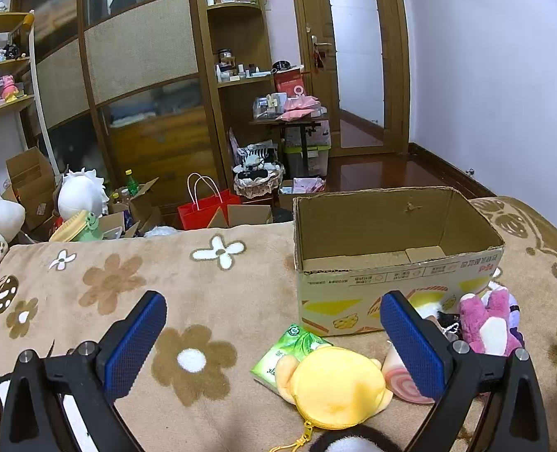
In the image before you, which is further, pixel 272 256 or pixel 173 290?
pixel 272 256

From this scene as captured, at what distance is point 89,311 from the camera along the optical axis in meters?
0.318

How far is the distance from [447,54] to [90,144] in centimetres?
242.9

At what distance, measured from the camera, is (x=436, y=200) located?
320 mm

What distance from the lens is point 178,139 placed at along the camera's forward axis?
1.283 m

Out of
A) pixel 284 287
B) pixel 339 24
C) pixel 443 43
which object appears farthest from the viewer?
pixel 339 24

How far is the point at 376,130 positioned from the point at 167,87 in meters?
1.630

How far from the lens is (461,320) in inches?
7.97

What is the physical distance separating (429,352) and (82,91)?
5.433ft

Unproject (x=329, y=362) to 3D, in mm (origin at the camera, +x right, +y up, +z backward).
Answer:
(44, -117, -193)

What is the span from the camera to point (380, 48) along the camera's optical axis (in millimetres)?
1523

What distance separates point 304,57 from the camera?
1.514m

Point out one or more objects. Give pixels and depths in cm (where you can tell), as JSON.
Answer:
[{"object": "beige flowered blanket", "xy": [203, 314], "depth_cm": 32.4}, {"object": "red bag", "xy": [205, 210], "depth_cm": 88.0}, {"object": "yellow plush coin purse", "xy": [336, 388], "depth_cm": 17.8}, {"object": "green tissue pack", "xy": [283, 350]}, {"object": "empty open cardboard box", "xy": [396, 268], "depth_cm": 20.6}, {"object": "pink bear plush", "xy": [483, 326]}]

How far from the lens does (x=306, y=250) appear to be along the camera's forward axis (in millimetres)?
377

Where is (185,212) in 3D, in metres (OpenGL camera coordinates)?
(-0.345, 0.051, -0.909)

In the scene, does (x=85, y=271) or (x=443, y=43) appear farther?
(x=443, y=43)

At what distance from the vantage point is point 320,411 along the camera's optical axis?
168mm

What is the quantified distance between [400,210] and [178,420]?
1.249ft
